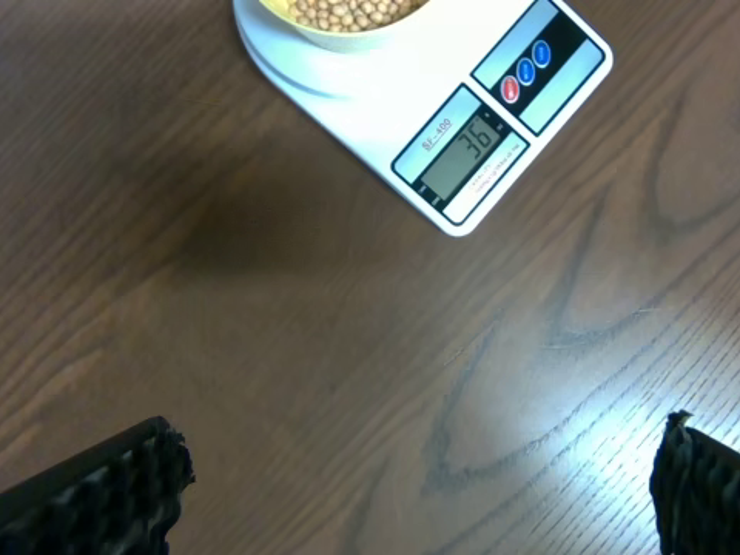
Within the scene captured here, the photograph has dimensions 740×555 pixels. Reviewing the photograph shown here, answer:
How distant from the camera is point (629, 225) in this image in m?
0.297

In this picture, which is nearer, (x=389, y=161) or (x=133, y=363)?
(x=389, y=161)

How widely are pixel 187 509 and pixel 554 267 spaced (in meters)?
0.273

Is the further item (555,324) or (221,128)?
(221,128)

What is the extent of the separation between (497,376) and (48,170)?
316 mm

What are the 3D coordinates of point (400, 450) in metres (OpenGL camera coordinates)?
(0.019, -0.107, -0.309)

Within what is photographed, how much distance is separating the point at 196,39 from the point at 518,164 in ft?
0.731

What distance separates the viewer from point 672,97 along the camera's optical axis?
0.974 feet

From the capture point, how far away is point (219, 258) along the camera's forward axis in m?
0.328

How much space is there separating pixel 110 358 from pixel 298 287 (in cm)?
12.8

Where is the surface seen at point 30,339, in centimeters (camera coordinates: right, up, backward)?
(-21.5, -4.0, -34.1)

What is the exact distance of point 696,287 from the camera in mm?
290

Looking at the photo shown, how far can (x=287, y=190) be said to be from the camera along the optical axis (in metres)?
0.325

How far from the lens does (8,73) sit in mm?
351

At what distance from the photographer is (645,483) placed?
0.948ft

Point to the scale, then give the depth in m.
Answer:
(504,131), 0.293 m

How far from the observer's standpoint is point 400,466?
30.8 cm
